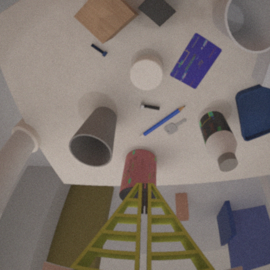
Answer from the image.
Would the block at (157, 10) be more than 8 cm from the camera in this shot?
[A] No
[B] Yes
B
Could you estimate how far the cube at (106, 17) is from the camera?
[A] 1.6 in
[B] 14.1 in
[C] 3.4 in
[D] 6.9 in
D
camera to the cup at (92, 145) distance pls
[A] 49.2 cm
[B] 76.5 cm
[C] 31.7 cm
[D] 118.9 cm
C
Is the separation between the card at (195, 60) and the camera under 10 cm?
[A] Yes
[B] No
B
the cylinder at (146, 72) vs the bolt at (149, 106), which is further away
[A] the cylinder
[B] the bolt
B
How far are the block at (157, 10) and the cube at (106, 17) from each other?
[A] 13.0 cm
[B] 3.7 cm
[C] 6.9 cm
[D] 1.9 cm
C
